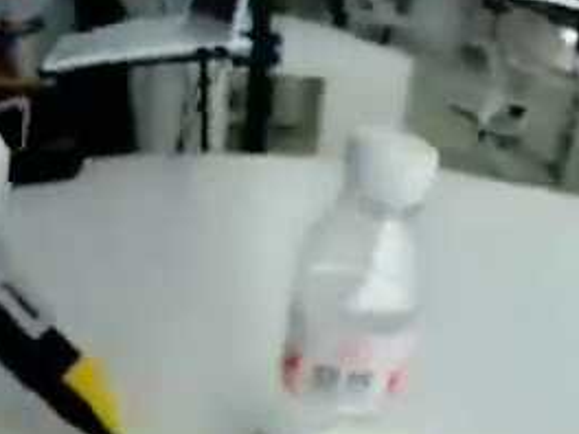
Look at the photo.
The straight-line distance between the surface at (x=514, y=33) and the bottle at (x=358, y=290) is 527.3 cm.
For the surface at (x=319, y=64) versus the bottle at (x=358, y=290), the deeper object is the surface at (x=319, y=64).
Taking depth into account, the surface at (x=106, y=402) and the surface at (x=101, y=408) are 0.4 cm apart.
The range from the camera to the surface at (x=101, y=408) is 18.6 cm.
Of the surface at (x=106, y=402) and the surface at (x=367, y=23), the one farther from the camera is the surface at (x=367, y=23).
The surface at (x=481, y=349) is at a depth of 33.7 cm.
